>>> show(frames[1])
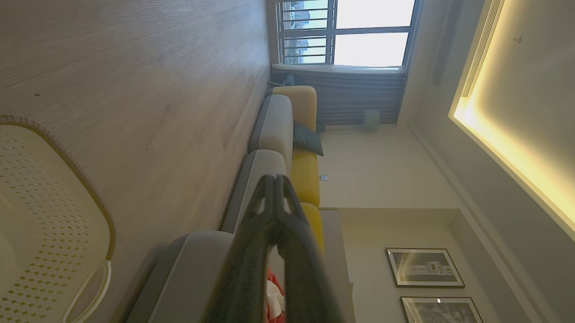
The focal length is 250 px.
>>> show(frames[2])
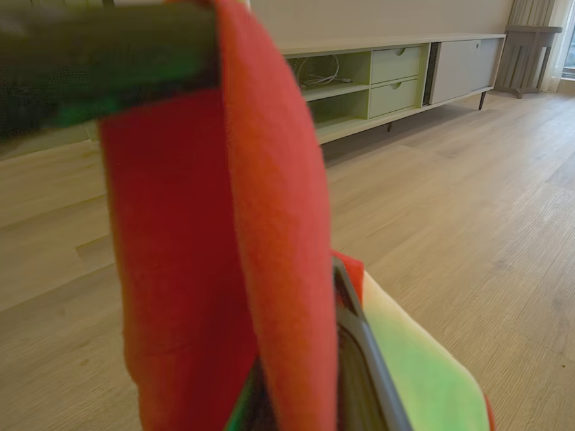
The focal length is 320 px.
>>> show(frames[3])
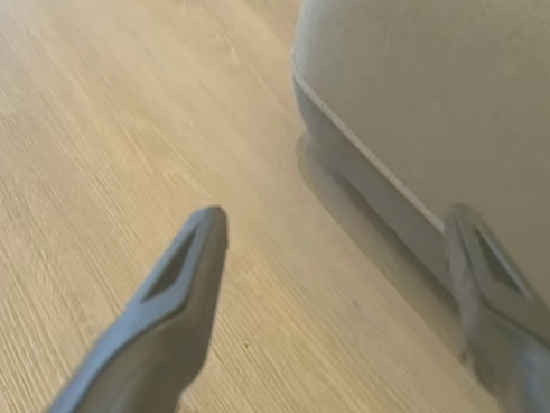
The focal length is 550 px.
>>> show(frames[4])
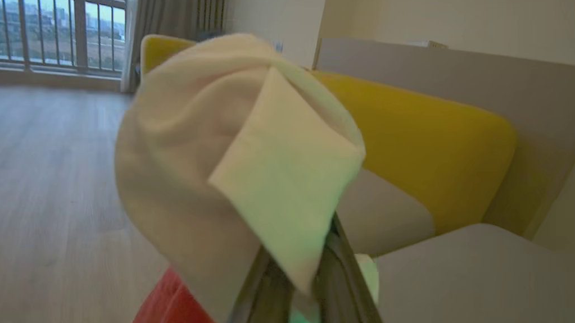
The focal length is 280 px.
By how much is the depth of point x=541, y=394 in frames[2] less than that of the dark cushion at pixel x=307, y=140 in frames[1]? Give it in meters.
2.53 m

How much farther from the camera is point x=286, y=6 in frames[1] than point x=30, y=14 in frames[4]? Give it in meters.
0.80 m

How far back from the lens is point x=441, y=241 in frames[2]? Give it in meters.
0.98 m

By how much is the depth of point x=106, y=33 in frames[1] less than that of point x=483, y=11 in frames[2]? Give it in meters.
1.95 m

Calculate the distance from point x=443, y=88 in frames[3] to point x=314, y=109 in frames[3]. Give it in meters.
0.17 m

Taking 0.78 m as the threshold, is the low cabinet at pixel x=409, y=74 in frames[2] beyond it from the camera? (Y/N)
Y

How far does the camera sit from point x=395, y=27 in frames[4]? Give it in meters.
1.97 m

